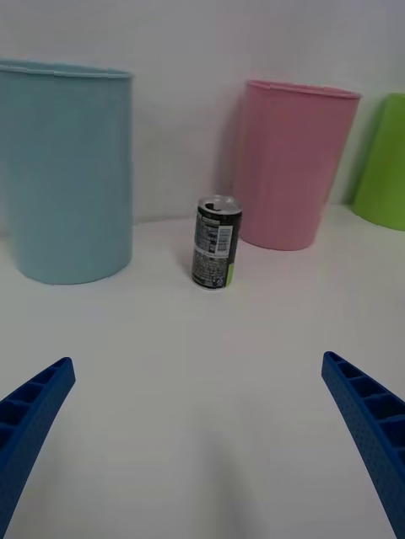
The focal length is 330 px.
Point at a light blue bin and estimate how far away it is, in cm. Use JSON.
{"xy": [67, 168], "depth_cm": 31.8}
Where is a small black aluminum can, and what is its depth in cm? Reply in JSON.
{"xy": [216, 242], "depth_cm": 37.5}
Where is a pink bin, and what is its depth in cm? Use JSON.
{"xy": [292, 164], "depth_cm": 44.2}
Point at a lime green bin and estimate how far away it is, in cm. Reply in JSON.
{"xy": [383, 159], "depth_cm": 58.9}
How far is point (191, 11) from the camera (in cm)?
42.8
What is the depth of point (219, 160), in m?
0.554
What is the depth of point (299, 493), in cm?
20.9
